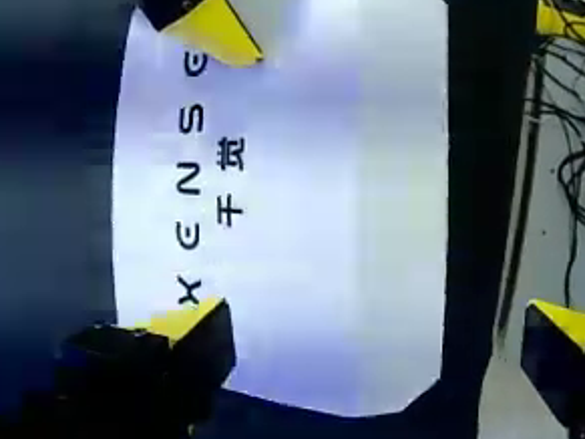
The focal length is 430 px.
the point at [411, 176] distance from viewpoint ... 17 centimetres.
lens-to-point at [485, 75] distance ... 23 centimetres.
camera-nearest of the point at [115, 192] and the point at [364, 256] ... The point at [364, 256].
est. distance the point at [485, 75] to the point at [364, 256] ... 15 centimetres.
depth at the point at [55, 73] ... 26 centimetres.
